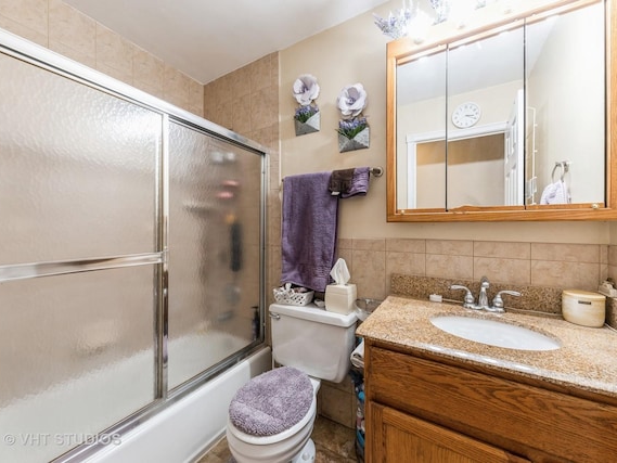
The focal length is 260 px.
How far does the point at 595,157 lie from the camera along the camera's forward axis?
2.96ft

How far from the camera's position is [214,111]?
205 cm

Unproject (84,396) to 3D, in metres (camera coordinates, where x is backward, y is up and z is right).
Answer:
(-1.01, -0.63, -0.86)

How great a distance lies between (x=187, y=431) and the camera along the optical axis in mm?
1230

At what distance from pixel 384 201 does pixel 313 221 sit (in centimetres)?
40

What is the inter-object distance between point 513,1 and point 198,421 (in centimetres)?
231

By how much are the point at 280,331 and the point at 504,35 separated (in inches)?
67.1

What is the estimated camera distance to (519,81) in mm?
1026

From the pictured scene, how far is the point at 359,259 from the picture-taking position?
1.43 m

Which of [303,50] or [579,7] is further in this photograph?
[303,50]

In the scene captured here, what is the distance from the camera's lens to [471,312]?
3.40ft

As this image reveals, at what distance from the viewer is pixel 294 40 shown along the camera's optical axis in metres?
1.62

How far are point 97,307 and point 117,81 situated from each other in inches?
34.5

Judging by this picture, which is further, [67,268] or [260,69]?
[260,69]

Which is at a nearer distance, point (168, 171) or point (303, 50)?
point (168, 171)

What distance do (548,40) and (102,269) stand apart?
1.96 m

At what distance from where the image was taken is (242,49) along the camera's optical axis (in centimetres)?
171

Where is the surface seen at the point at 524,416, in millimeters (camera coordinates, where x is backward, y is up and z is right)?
(-638, -466, 543)

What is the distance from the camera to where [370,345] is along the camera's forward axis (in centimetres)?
85

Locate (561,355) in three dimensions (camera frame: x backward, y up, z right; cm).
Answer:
(-70, -34, 70)

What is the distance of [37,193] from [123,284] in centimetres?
43

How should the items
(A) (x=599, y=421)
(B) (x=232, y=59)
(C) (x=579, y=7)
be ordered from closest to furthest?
(A) (x=599, y=421) < (C) (x=579, y=7) < (B) (x=232, y=59)

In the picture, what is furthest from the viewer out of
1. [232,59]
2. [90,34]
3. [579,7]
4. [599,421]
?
[232,59]
